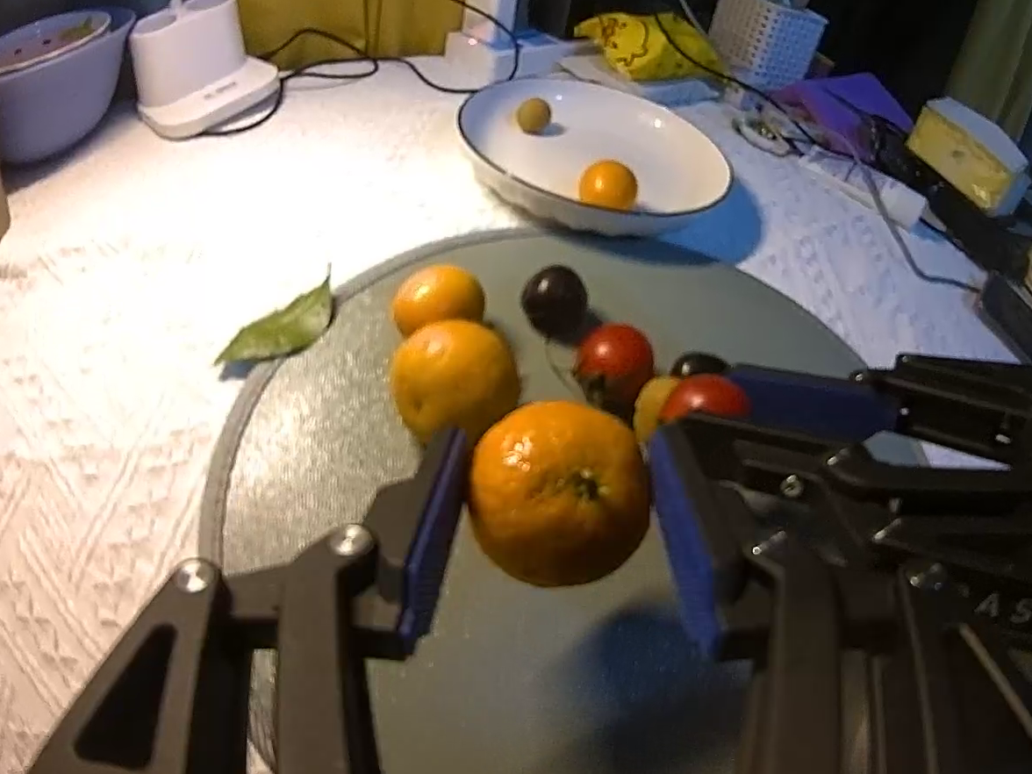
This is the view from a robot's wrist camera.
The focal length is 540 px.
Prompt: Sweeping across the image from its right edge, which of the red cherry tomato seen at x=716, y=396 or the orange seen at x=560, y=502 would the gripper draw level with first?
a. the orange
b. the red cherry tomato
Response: b

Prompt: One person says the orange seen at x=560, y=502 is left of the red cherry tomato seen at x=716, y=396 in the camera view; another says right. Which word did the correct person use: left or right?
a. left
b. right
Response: a

